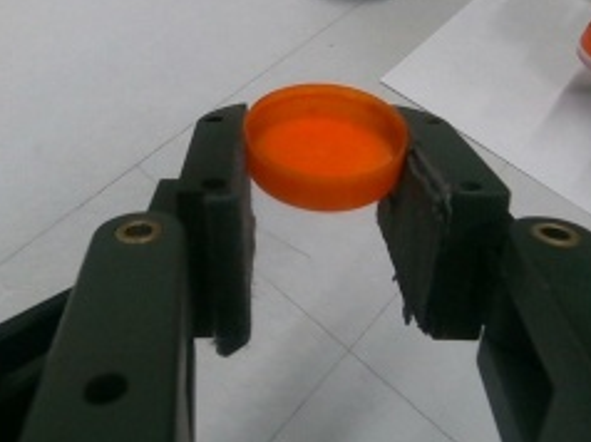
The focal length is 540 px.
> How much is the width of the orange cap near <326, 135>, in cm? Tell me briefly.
The orange cap near <326, 135> has a width of 3.0 centimetres.
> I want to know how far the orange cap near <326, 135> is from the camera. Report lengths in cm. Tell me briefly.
The orange cap near <326, 135> lies at roughly 10.5 centimetres from the camera.
